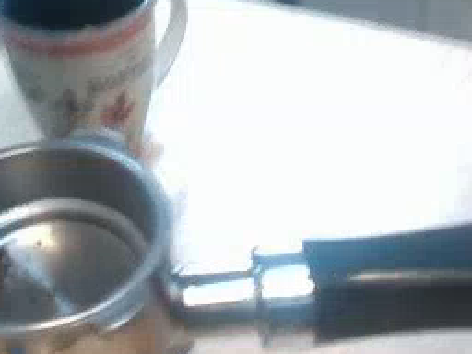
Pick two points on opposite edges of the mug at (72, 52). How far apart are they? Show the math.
Real size ≈ 7.9 cm
Edges: (7, 51), (158, 55)
Size in the image = √((158 - 7)² + (55 - 51)²) = 151 px
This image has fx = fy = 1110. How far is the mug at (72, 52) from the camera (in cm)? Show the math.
Distance = focal length · real size / size in the image = 1110 · 7.9 / 151 = 58.1 cm
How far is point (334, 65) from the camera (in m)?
0.680
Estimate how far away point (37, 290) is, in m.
0.324
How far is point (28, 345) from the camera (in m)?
0.298
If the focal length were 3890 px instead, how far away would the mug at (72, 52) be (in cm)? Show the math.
Distance = focal length · real size / size in the image = 3890 · 7.9 / 151 = 203.5 cm
